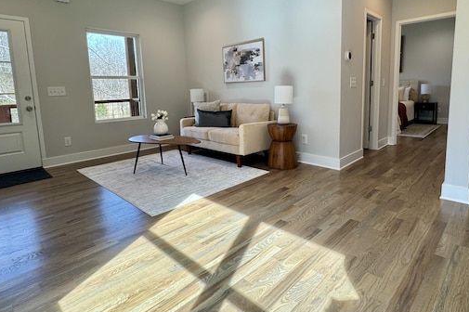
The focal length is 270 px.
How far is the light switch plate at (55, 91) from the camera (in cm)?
407.6
